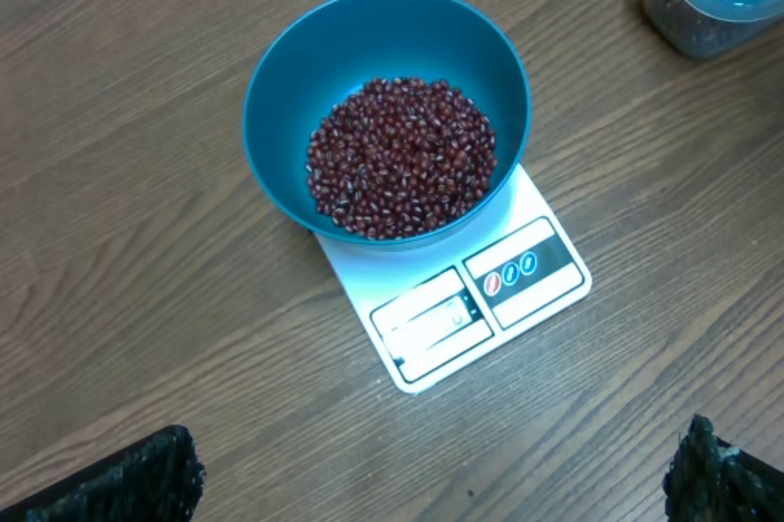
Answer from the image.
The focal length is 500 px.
Input: which direction should the robot hand go, and how much, to face the blue bowl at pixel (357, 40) straight on
[metres] Just the number. Positive means right and down.
Output: (-0.058, -0.069)
Input: Distance the end effector must still advance to come level with the white scale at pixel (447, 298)? [metres] Just the number.
Output: 0.231
Input: What forward distance along the tool axis separates the fingertips from the blue bowl? [metres] Just the number.
Output: 0.298
